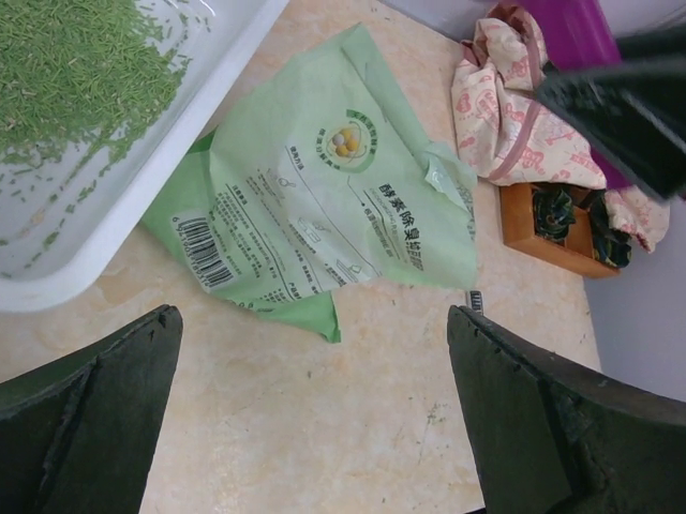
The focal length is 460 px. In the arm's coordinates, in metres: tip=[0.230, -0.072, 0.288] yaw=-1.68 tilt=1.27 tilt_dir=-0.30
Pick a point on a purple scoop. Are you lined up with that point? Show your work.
Purple scoop: at (581, 47)
Where the gripper would land if it went straight down: (133, 380)
Gap right in the picture ≈ 0.107 m
Gap up in the picture ≈ 0.125 m
Picture right, in the arm's axes = (cos(yaw), sin(yaw)) = (cos(-1.68), sin(-1.68)) = (-0.109, -0.994)
Picture up, in the arm's axes = (-sin(yaw), cos(yaw)) = (0.994, -0.109)
Move = gap right × picture right + gap up × picture up = 0.107 × (-0.109, -0.994) + 0.125 × (0.994, -0.109) = (0.113, -0.120) m
Target = tip + move = (0.230, -0.072) + (0.113, -0.120) = (0.343, -0.192) m
Length of the move = √(0.113² + (-0.120)²) = 0.165 m
Lined up (within 0.02 m)? 0.165 ≥ 0.02, so no
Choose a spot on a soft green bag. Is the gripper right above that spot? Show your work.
Soft green bag: at (313, 202)
Where the gripper would land if it went straight down: (133, 380)
Gap right in the picture ≈ 0.084 m
Gap up in the picture ≈ 0.122 m
Picture right, in the arm's axes = (cos(yaw), sin(yaw)) = (cos(-1.68), sin(-1.68)) = (-0.109, -0.994)
Picture up, in the arm's axes = (-sin(yaw), cos(yaw)) = (0.994, -0.109)
Move = gap right × picture right + gap up × picture up = 0.084 × (-0.109, -0.994) + 0.122 × (0.994, -0.109) = (0.112, -0.097) m
Target = tip + move = (0.230, -0.072) + (0.112, -0.097) = (0.342, -0.169) m
Length of the move = √(0.112² + (-0.097)²) = 0.148 m
Lined up (within 0.02 m)? 0.148 ≥ 0.02, so no
